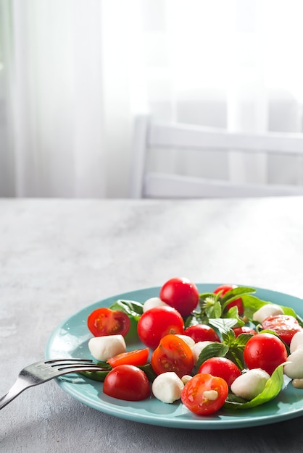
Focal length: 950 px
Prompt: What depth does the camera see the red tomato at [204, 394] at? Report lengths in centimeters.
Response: 64.5cm

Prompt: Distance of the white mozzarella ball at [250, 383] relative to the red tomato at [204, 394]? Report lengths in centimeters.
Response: 3.7cm

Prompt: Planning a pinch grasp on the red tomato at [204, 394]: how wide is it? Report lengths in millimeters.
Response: 33mm

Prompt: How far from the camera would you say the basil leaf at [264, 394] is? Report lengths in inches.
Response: 25.7in

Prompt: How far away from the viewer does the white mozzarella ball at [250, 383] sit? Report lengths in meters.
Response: 0.662m

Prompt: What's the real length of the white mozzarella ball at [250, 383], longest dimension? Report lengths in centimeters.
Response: 2.7cm

